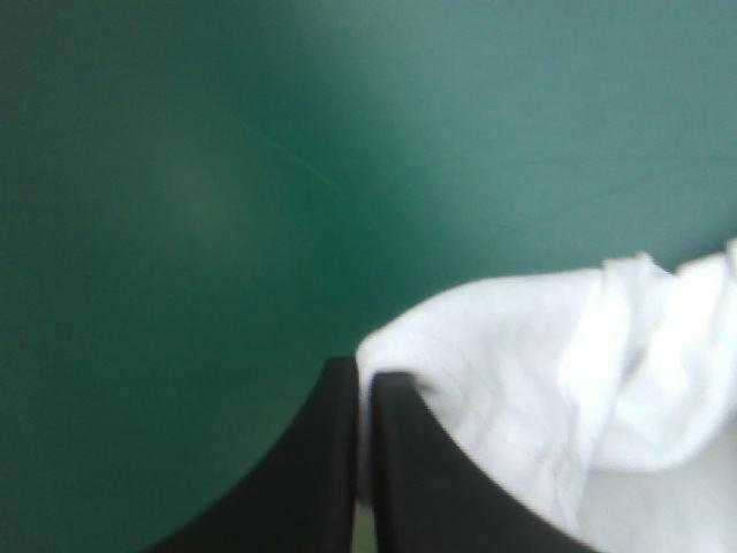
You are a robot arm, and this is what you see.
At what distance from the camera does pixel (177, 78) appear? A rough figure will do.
0.33 m
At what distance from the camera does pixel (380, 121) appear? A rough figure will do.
0.30 m
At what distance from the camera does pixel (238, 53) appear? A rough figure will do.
0.32 m
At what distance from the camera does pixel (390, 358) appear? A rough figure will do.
0.11 m
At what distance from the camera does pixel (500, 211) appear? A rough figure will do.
0.27 m
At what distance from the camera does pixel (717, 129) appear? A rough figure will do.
0.25 m
